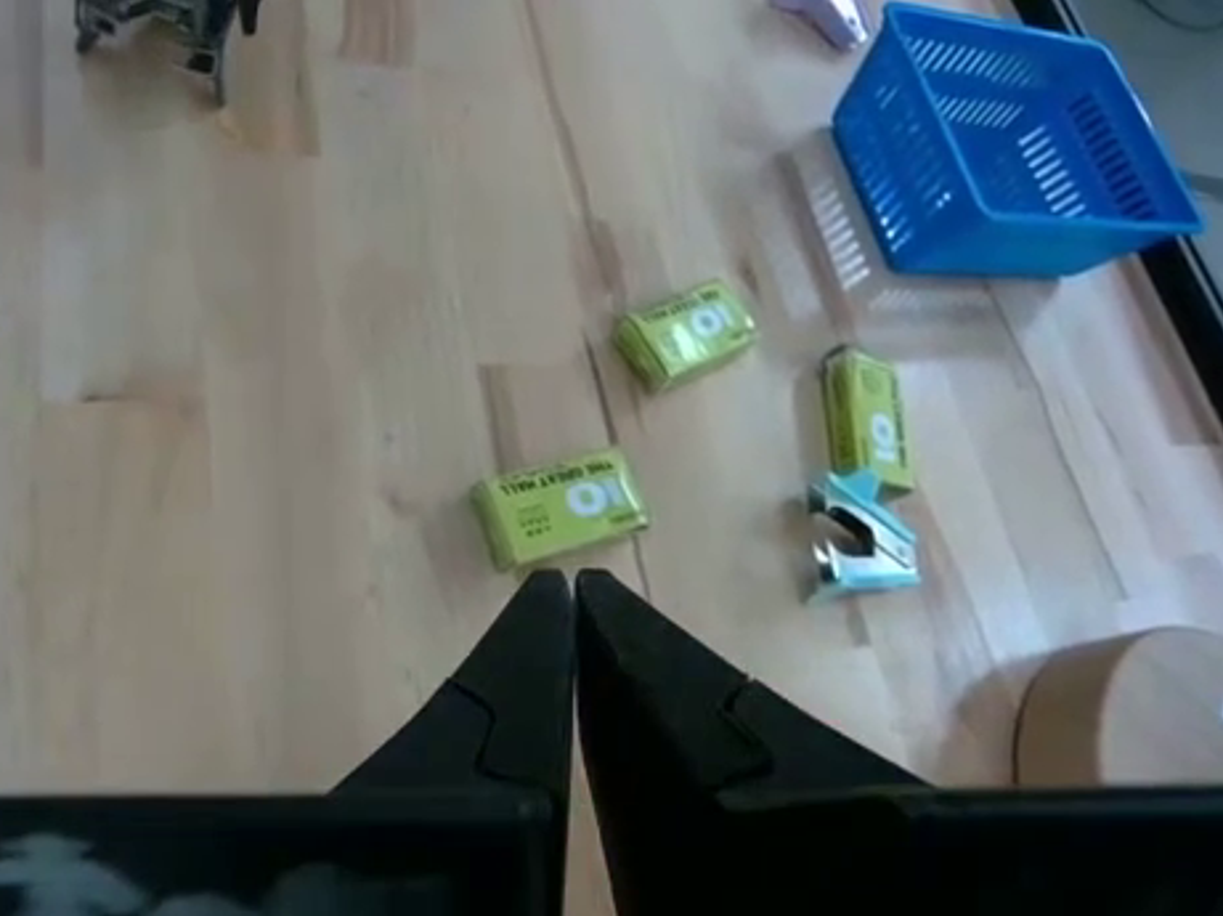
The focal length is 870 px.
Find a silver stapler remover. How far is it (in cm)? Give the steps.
Location: (868, 564)
Edges: (858, 474), (866, 590)
Apparent size = √((866 − 858)² + (590 − 474)²) = 116 px
True size ≈ 4.1 cm
Distance from the camera = focal length × true size / apparent size = 870 × 4.1 / 116 = 30.7 cm
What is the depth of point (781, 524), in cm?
31.5
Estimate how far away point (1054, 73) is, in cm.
43.2
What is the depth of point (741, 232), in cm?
36.5
